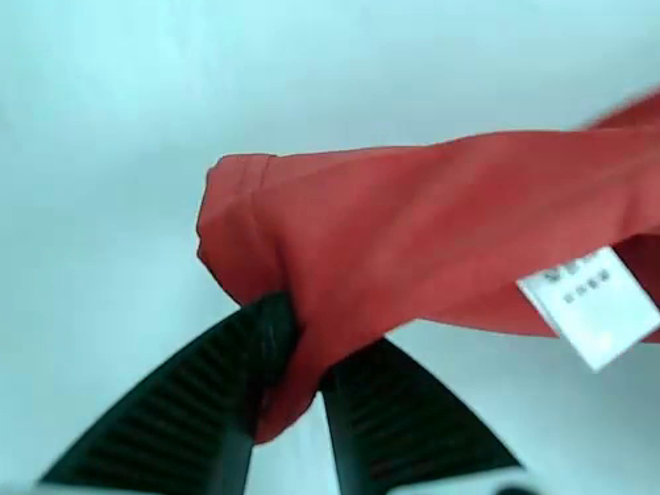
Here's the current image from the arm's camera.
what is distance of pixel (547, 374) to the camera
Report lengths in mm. That's 255 mm.
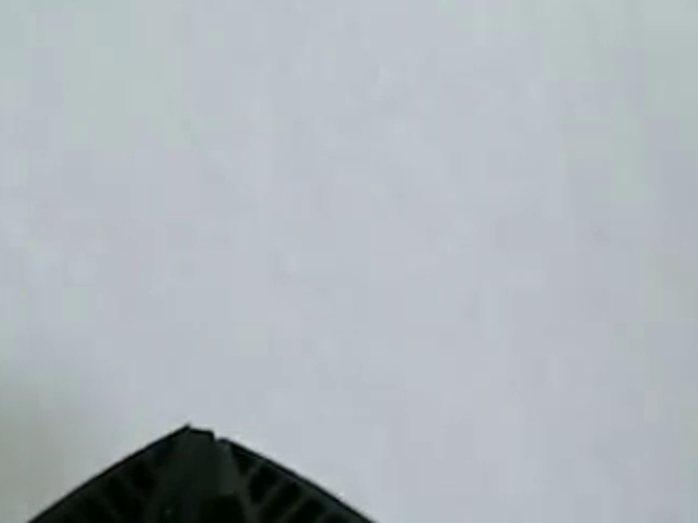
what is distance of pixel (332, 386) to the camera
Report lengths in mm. That's 210 mm.
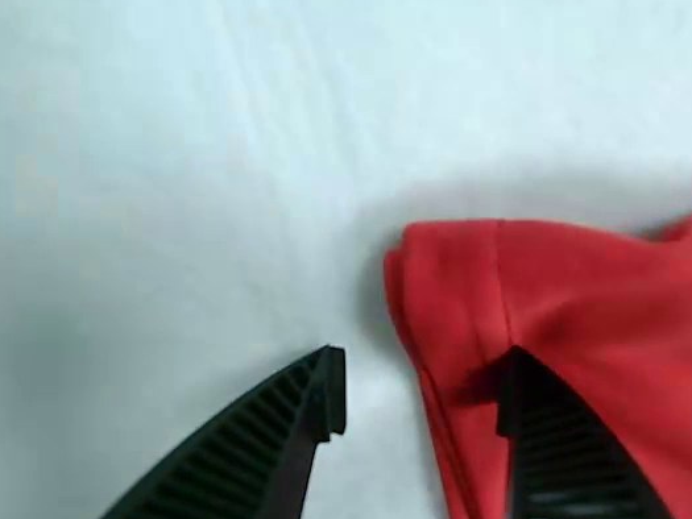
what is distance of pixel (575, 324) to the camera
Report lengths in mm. That's 137 mm.
